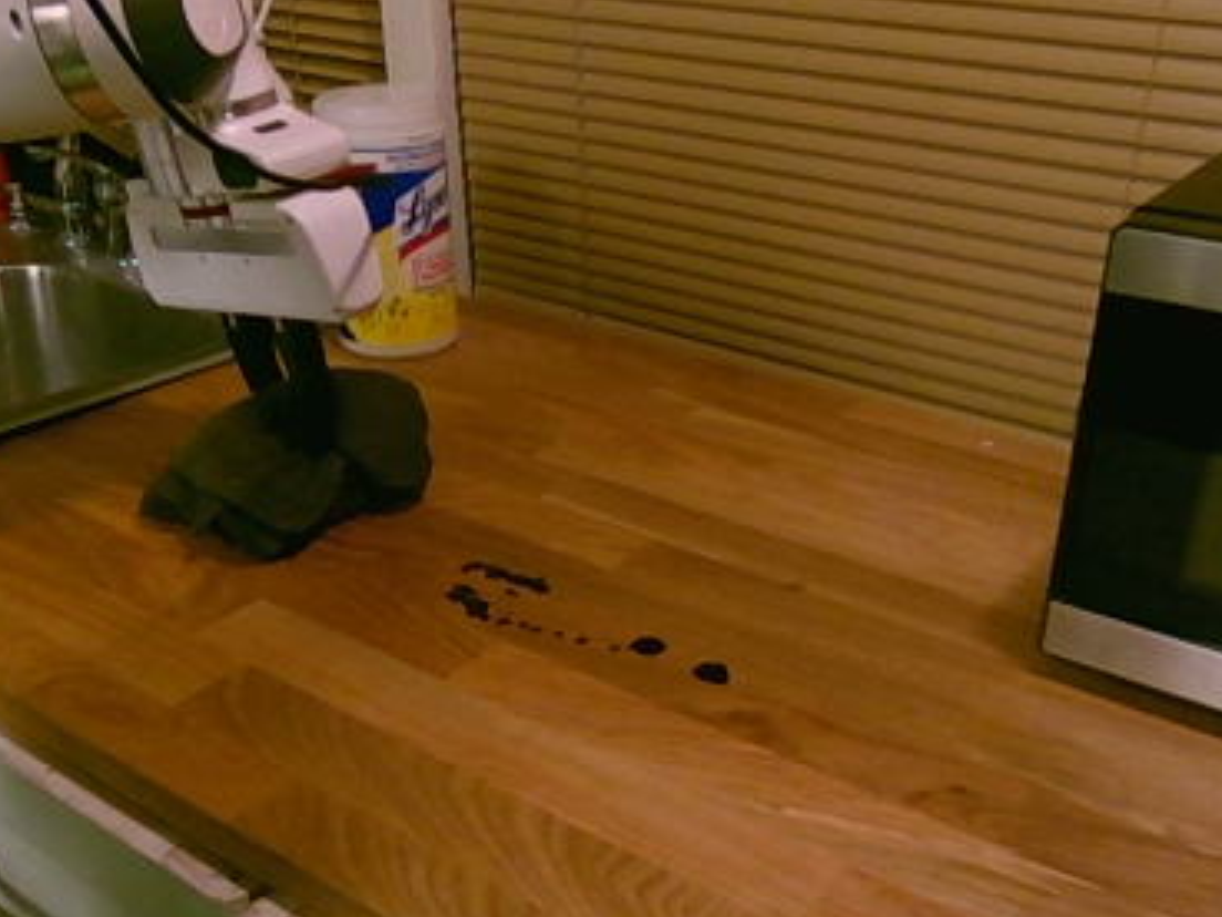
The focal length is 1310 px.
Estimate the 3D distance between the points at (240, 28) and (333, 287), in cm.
13.8
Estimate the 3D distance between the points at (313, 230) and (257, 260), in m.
0.067
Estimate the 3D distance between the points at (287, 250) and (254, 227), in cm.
3.0
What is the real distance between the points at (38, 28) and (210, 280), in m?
0.206
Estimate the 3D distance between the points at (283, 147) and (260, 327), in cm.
14.4
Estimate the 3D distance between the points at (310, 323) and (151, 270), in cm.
12.8
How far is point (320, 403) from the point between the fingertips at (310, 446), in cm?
3.9
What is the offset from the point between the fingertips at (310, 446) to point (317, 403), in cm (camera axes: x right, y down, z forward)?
1.2, -2.4, -3.0
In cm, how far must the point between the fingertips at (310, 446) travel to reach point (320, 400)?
4.1
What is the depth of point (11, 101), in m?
0.643
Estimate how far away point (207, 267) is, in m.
0.807
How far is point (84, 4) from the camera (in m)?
0.613
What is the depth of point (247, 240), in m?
0.773
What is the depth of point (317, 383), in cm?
82.9
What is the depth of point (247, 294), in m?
0.794
